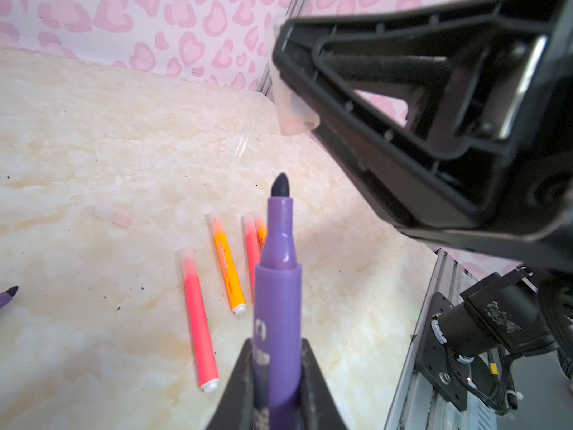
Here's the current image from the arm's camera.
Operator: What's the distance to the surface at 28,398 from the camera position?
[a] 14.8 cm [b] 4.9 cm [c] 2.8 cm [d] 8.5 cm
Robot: [a]
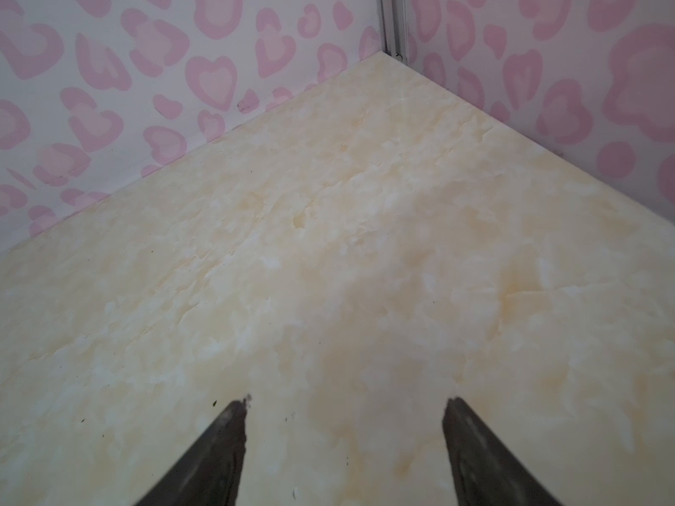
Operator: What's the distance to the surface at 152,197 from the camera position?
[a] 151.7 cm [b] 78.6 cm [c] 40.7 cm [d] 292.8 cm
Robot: [c]
